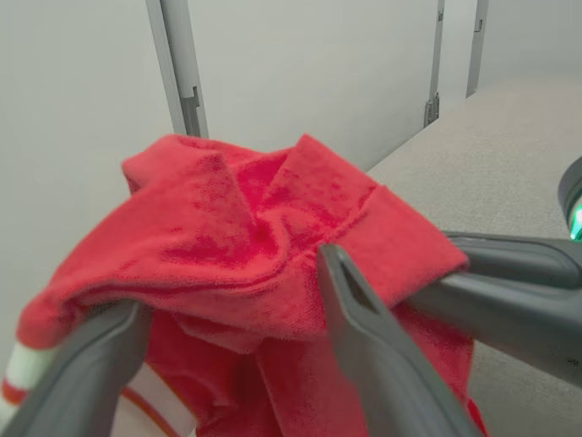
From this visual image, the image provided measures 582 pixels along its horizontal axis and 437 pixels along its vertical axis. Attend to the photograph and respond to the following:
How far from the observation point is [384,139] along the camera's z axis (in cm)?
136.4

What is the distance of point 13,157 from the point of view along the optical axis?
0.478m

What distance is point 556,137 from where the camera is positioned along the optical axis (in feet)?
2.257

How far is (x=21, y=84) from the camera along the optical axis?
18.37 inches

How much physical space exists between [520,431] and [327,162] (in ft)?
1.285

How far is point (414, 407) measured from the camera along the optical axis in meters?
0.064

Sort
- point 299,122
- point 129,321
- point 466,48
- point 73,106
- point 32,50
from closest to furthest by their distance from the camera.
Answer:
point 129,321 → point 32,50 → point 73,106 → point 299,122 → point 466,48

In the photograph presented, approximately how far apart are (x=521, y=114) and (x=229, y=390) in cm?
84.7

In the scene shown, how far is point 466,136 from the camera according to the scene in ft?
2.467

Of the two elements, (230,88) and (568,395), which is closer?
(568,395)

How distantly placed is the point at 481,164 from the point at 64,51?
0.598 meters

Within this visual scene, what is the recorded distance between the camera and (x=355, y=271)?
0.295 ft

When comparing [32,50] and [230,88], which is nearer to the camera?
[32,50]

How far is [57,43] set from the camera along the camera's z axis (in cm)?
49.0

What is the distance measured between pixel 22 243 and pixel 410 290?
1.830ft

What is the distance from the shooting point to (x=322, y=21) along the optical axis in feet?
3.058

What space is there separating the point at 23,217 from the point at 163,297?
1.734 feet

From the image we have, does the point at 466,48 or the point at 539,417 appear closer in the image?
the point at 539,417

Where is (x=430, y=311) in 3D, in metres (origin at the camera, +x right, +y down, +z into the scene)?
(0.037, 0.025, 0.114)

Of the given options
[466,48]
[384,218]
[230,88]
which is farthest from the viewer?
[466,48]

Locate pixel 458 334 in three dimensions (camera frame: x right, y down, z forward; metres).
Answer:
(0.046, 0.032, 0.117)

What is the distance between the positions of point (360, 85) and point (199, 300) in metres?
1.136

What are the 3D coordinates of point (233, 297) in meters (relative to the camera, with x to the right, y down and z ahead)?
(-0.013, 0.018, 0.093)
